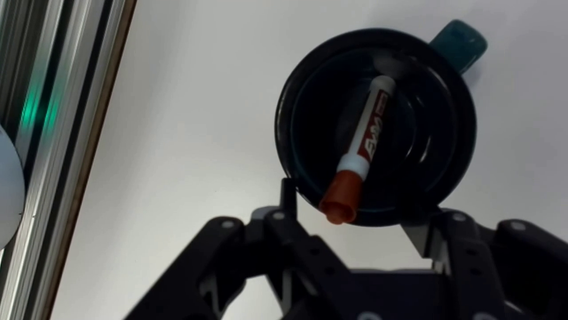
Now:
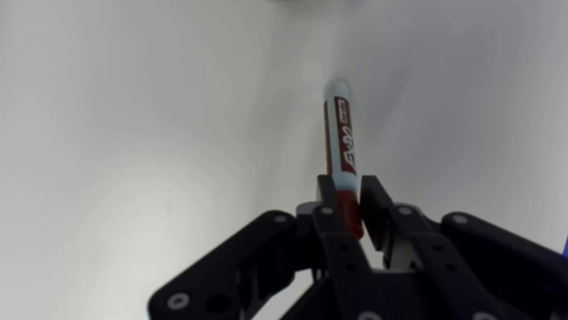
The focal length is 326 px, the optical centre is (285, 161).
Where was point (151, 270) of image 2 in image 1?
out of view
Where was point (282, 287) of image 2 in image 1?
on the gripper
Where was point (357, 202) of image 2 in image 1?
on the gripper
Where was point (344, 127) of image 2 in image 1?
moved
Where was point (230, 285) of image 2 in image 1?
on the gripper
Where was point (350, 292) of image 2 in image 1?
on the gripper
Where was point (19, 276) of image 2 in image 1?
out of view
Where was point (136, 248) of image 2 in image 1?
out of view
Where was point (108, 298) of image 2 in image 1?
out of view
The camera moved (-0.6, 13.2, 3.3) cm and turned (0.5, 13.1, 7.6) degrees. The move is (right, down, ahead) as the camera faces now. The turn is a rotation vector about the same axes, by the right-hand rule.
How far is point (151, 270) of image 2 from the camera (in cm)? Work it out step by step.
Same point in image 1: out of view, so can't triangulate
Depth by eye: about 25.2 cm
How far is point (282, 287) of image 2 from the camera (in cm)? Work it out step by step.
Same point in image 1: it moves with the camera, so can't triangulate
Depth by eye: about 12.0 cm
